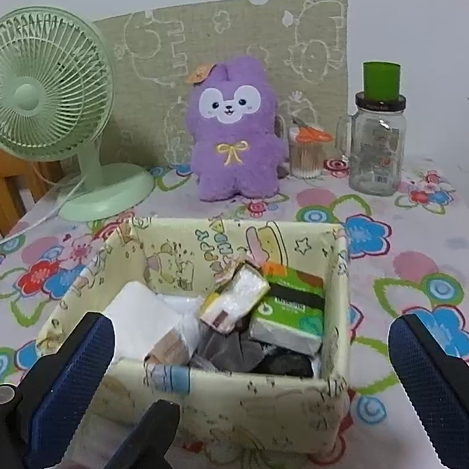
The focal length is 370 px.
### Using clock directions with 12 straight ahead, is the white tissue pack nearer 9 o'clock or 3 o'clock for someone in front of the camera facing it?
3 o'clock

### Looking through the back of a transparency of this image, is the small yellow-and-white packet seen at (236, 301) on the right or left of the white tissue pack?
left

### If objects in the photo were listed from top to bottom, which of the small yellow-and-white packet seen at (236, 301) or the ribbed green desk fan would come earlier?
the ribbed green desk fan

### If this scene were split into depth-ordered layers for compositing, would the layer for the green tissue packet seen at (290, 316) sit below the layer for the fuzzy purple plush?
no

### From the camera's angle, does the ribbed green desk fan head right if it's pushed away from the small yellow-and-white packet seen at (236, 301)?
no

### If the camera pans steadily, which direction, left or right, keeps the ribbed green desk fan in view the longest?
left

